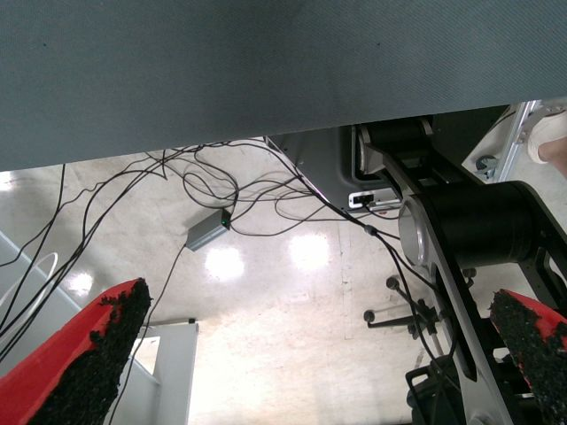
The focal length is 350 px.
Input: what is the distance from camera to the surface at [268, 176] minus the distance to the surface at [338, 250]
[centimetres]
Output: -28.8 cm, approximately.
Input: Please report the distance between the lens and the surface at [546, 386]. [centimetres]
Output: About 7.4 cm from the camera.
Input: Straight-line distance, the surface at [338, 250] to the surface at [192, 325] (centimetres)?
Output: Straight line: 91.6 cm.
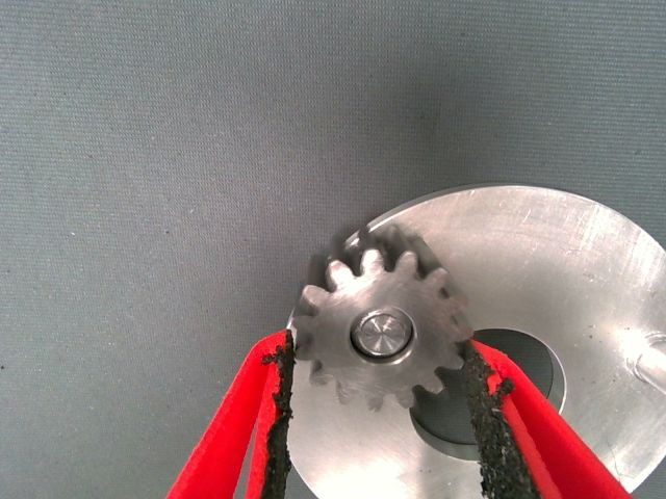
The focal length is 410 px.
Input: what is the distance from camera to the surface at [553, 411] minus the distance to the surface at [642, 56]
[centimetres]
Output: -3.7 cm, approximately.
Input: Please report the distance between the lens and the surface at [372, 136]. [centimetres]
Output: About 11.1 cm from the camera.
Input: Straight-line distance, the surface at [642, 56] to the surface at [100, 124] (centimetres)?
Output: Straight line: 14.7 cm.
